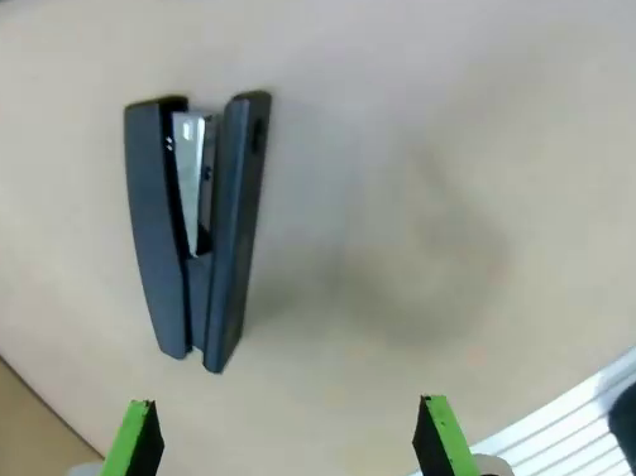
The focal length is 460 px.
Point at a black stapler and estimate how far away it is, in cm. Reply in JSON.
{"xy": [195, 164], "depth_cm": 17.4}
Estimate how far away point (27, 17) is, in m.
0.176
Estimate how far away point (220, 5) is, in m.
0.163
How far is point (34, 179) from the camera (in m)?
0.214
